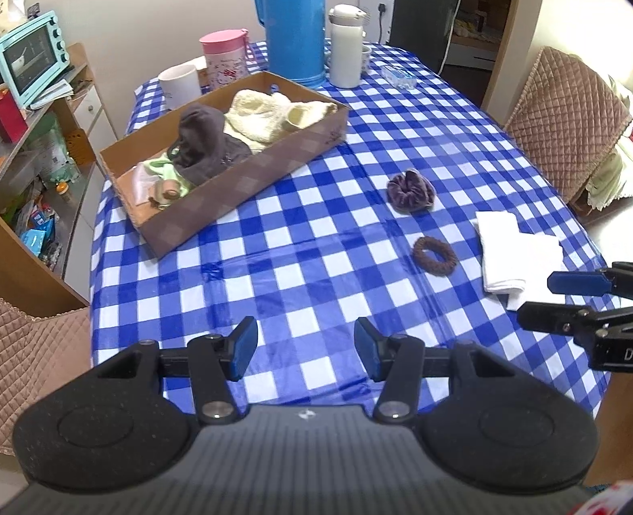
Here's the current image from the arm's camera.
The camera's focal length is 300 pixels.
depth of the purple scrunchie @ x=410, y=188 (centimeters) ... 36.8
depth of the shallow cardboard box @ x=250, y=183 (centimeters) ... 36.6
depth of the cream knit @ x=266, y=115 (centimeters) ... 43.3
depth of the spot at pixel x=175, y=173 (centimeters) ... 38.7
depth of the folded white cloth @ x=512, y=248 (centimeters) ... 31.3
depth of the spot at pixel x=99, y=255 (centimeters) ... 34.4
